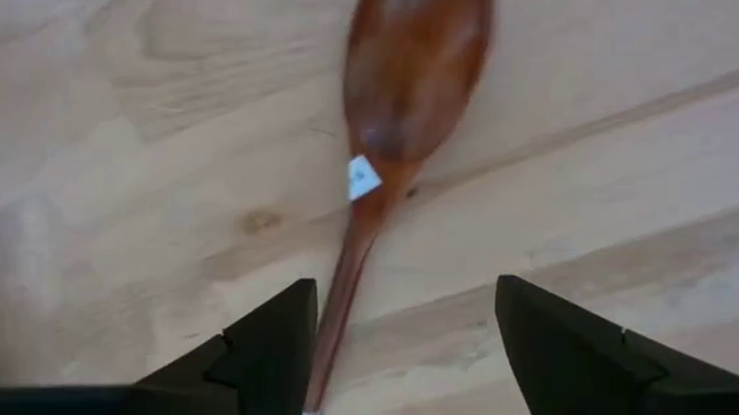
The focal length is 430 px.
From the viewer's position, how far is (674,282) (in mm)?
161

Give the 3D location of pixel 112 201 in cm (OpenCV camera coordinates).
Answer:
(-10.0, -0.2, 16.5)

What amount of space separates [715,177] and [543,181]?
0.187 ft

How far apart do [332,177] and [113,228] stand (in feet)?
0.298

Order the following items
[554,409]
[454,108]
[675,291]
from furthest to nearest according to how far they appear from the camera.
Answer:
[675,291]
[454,108]
[554,409]

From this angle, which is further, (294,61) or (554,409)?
(294,61)

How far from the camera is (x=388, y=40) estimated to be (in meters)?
0.131

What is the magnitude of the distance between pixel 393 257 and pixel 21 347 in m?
0.177

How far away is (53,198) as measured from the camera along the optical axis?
166 millimetres

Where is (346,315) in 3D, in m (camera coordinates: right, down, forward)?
(-0.009, 0.043, 0.171)

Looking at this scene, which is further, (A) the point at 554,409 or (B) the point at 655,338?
(B) the point at 655,338

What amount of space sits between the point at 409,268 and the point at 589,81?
0.088 m

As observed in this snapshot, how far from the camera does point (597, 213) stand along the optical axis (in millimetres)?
154

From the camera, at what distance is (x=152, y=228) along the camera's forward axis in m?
0.167

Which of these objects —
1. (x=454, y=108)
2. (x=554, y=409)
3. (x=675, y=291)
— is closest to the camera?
(x=554, y=409)

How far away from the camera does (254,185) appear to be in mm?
159

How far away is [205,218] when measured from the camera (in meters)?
0.165

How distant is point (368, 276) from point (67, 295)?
131 millimetres

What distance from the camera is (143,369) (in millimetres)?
192

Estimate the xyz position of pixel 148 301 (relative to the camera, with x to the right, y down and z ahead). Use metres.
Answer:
(-0.094, 0.040, 0.179)

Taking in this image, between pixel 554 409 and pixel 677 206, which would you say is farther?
pixel 677 206

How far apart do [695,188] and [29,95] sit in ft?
0.778

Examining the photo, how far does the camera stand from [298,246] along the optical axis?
16.6 cm
